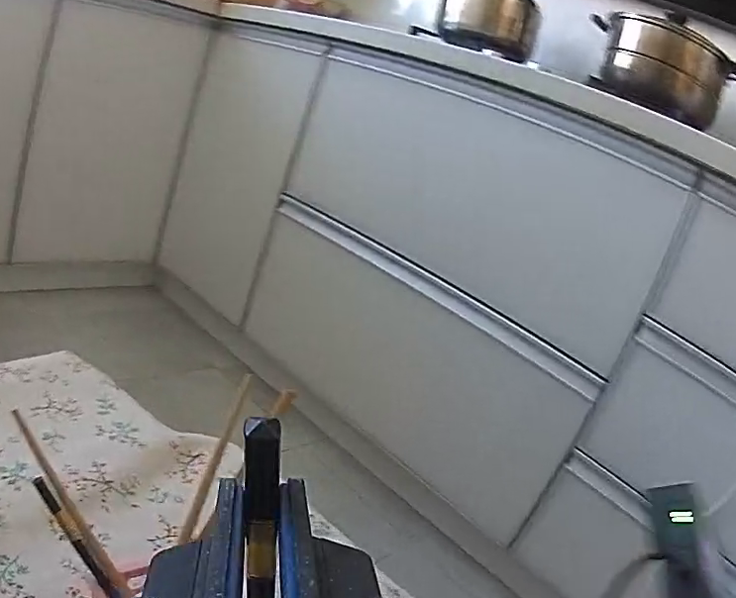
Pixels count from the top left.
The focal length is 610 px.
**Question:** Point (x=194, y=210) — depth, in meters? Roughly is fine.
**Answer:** 1.40 meters

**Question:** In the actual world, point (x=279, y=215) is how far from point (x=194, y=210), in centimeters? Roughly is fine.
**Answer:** 30 centimeters

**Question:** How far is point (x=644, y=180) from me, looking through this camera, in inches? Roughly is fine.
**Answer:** 31 inches

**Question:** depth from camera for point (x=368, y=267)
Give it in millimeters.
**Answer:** 1088 millimeters

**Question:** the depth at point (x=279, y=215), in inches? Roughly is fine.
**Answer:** 48 inches

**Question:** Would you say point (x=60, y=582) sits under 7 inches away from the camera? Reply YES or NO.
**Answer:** NO

